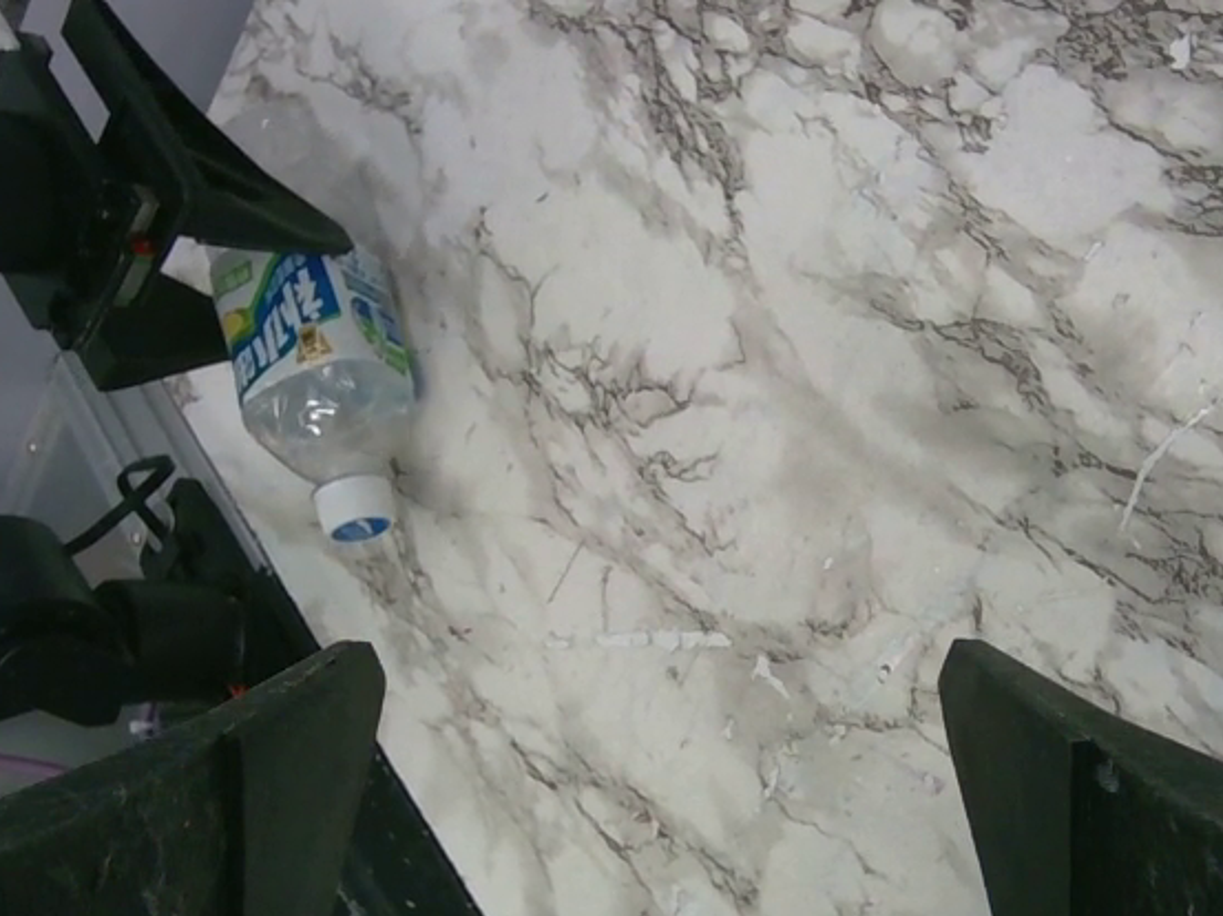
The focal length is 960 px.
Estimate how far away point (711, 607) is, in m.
0.347
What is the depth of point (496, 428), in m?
0.412
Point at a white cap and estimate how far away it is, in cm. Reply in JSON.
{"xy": [350, 498], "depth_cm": 40.1}
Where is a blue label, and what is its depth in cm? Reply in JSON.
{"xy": [297, 299], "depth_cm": 39.6}
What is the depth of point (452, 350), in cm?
43.0
